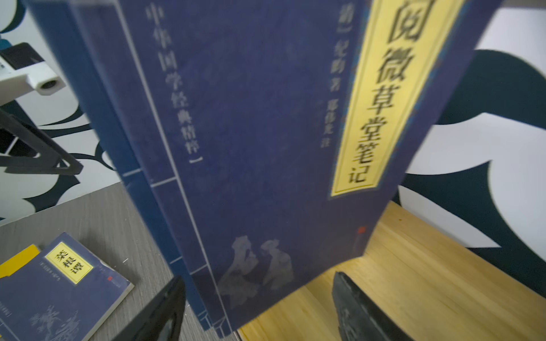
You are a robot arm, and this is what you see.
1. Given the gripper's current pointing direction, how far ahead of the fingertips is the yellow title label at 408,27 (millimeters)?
28 millimeters in the pointing direction.
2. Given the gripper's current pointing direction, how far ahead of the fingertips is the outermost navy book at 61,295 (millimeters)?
137 millimeters in the pointing direction.
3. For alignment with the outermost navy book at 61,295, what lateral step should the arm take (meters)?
Roughly 0.326 meters left.
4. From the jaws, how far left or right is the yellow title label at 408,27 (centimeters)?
Looks like 5.9 centimeters right.
